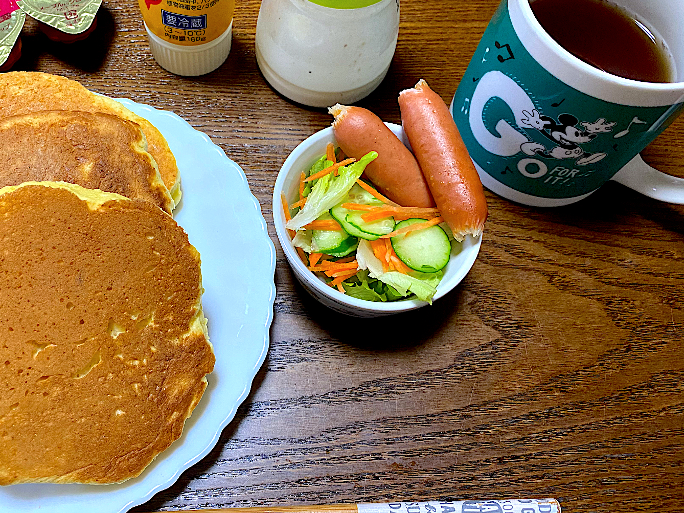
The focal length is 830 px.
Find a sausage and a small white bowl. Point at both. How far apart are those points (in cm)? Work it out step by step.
Sausage: at (445, 160), depth ≈ 36.5 cm
Small white bowl: at (311, 279), depth ≈ 35.6 cm
Offset across the image ≈ 7.8 cm
Depth offset = 36.5 − 35.6 = 0.9 cm
Straight-line distance = √(offset across the image² + depth offset²) = √(7.8² + 0.9²) = 7.9 cm
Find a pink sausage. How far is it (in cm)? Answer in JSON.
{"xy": [390, 157], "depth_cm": 37.1}
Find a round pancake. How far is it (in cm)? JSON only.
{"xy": [48, 335], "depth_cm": 32.9}
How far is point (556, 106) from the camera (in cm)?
34.4
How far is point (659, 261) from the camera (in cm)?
40.2
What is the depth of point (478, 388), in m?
0.372
